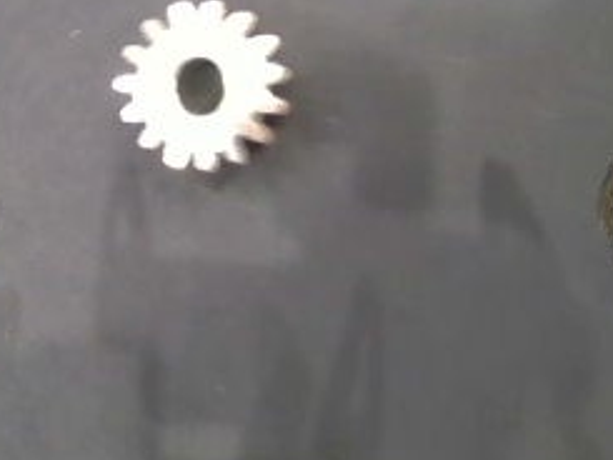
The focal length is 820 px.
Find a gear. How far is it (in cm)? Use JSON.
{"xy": [201, 43], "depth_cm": 20.2}
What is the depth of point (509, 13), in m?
0.211
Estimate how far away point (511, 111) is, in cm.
21.5
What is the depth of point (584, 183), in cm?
21.4
